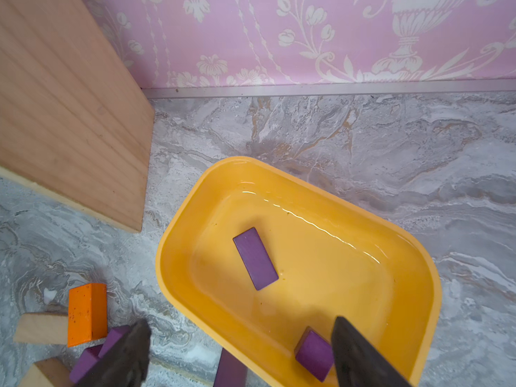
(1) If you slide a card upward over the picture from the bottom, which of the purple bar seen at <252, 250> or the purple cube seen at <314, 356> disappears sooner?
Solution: The purple cube.
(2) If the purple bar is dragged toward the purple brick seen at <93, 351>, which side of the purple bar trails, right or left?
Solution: Right.
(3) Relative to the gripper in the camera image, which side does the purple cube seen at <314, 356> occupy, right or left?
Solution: Right.
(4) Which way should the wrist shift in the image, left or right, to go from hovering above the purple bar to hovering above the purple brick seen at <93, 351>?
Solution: Left.
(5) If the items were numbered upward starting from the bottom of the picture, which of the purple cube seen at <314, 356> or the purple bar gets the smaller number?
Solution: The purple cube.
